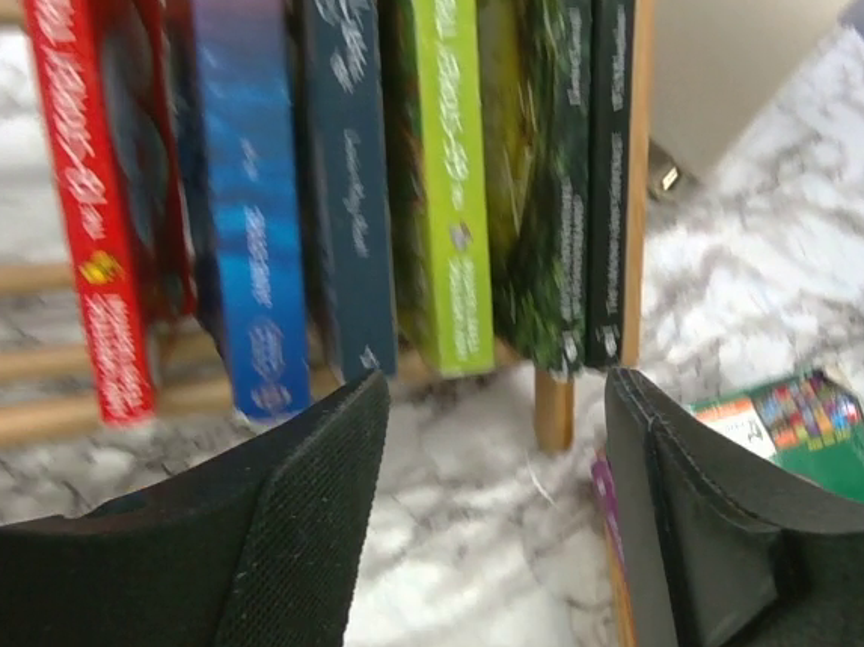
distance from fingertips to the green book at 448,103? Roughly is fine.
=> About 12 centimeters from the green book at 448,103.
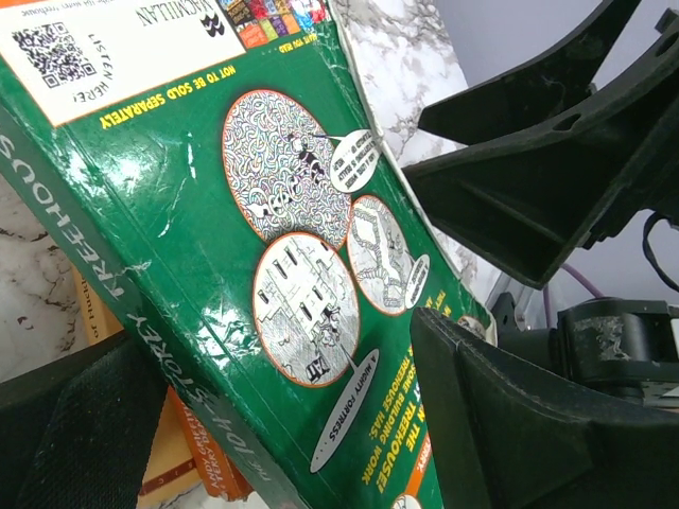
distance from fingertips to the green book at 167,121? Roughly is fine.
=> About 7 centimeters from the green book at 167,121.
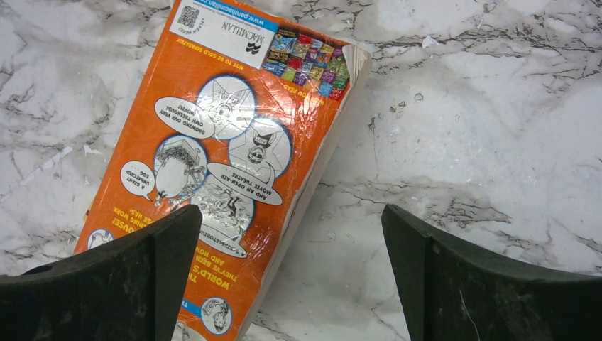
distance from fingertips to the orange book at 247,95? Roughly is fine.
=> About 8 centimeters from the orange book at 247,95.
